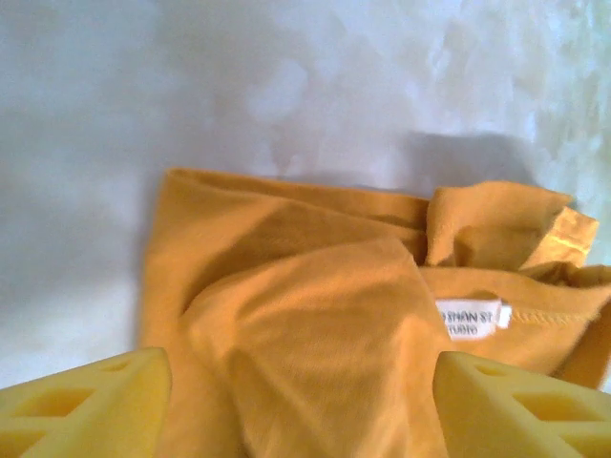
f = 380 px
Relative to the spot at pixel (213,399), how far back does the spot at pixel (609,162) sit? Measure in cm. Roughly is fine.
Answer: 14
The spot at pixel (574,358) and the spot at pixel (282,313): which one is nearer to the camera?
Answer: spot at pixel (282,313)
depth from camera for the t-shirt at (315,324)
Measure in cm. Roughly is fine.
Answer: 12
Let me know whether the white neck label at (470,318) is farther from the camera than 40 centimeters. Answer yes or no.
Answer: no
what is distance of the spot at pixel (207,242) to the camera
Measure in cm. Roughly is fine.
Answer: 11
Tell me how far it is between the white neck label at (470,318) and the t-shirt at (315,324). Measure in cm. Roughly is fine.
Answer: 8
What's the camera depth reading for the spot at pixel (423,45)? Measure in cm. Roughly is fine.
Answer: 16
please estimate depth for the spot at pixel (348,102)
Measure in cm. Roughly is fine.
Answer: 15
